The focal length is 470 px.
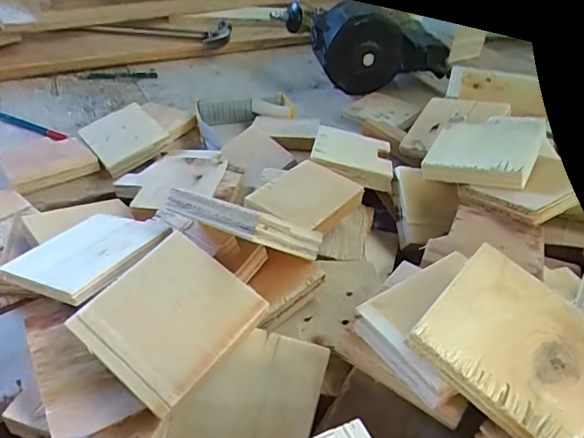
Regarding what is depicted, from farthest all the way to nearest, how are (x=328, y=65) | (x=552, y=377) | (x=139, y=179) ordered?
(x=328, y=65) > (x=139, y=179) > (x=552, y=377)

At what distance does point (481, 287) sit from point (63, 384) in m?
0.25

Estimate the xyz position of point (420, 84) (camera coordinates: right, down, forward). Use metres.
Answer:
(0.223, -0.234, 0.817)

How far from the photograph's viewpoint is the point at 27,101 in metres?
0.67

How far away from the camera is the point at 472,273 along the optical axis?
27.1cm

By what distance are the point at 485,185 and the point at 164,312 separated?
297mm

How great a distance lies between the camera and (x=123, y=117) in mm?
583

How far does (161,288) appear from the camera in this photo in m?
0.30

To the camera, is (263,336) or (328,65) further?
(328,65)

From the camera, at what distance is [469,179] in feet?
1.41

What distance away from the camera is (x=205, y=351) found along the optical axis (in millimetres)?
278

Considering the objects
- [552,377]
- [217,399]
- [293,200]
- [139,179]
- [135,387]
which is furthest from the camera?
[139,179]

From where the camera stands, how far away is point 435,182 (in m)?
0.46

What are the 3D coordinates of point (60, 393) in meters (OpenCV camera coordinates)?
(-0.135, 0.102, 0.274)

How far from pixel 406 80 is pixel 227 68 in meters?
0.31

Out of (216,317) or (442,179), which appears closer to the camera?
(216,317)

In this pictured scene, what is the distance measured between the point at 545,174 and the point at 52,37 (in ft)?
2.38

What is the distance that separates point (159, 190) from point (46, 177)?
158 millimetres

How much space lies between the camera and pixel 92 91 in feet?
2.24

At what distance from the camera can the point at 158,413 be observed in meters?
0.26

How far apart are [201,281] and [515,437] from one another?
0.637 feet

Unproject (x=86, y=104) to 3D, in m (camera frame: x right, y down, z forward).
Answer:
(-0.288, -0.161, 0.660)

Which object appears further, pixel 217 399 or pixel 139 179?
pixel 139 179
